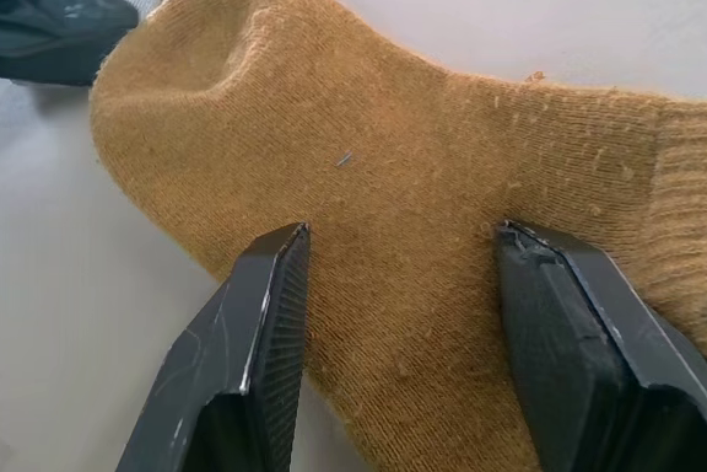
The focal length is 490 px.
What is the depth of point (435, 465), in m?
0.08
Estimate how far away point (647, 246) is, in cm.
8.0
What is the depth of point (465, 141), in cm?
10.3
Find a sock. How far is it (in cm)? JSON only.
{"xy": [253, 110], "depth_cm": 11.1}
